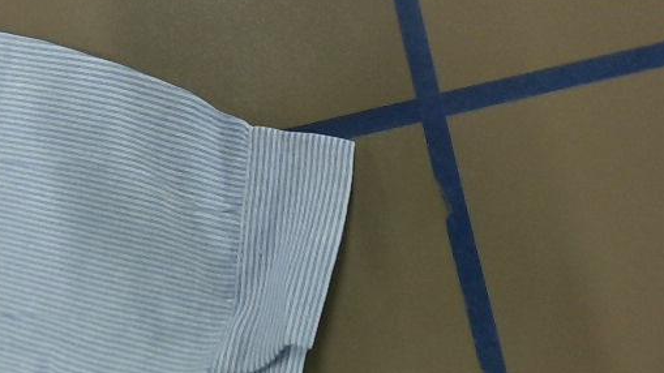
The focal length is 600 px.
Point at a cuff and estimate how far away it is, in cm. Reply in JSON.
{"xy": [298, 188], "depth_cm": 24.6}
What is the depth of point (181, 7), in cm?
25.8
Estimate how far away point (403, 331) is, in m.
0.25
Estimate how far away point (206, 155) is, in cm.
24.8
